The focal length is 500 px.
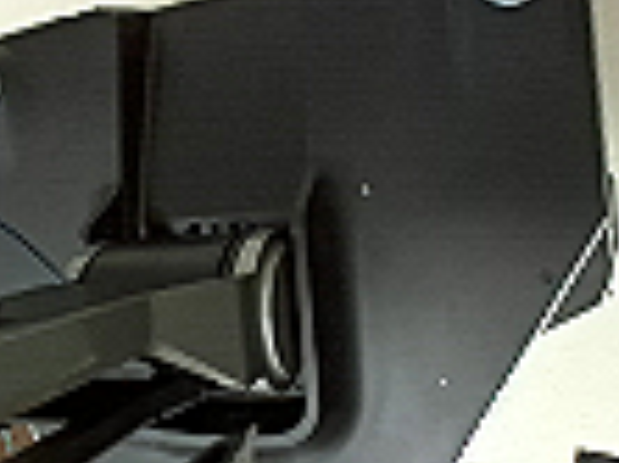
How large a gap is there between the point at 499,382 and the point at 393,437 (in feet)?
0.303

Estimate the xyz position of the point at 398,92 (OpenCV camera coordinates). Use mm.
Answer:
(72, -112, 403)

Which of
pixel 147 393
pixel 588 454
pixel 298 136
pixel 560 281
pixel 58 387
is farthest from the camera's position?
pixel 298 136

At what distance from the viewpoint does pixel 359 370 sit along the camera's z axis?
39.6cm

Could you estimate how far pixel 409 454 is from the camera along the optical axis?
15.09 inches

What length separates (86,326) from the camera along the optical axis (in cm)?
23.6

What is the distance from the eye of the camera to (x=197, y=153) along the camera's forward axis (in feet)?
1.671

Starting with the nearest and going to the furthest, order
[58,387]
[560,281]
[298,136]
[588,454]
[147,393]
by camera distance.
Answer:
1. [588,454]
2. [58,387]
3. [147,393]
4. [560,281]
5. [298,136]

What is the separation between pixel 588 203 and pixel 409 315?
0.156m

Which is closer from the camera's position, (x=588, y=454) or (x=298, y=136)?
(x=588, y=454)

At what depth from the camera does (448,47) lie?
393 millimetres

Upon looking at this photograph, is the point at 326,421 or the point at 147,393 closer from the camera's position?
the point at 147,393

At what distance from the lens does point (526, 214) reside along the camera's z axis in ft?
1.224

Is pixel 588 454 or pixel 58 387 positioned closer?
pixel 588 454

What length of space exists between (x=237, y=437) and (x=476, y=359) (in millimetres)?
286

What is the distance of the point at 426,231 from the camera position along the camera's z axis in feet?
1.285

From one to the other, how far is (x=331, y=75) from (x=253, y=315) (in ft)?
0.689

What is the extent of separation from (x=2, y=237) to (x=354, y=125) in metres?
0.397

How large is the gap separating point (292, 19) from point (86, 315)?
35.5 centimetres

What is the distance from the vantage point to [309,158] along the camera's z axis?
1.380 ft

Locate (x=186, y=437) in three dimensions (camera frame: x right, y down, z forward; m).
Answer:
(-0.101, 0.171, 0.419)

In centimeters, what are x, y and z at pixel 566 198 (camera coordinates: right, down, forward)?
(19.1, -2.5, 36.6)

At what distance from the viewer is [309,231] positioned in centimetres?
39.0
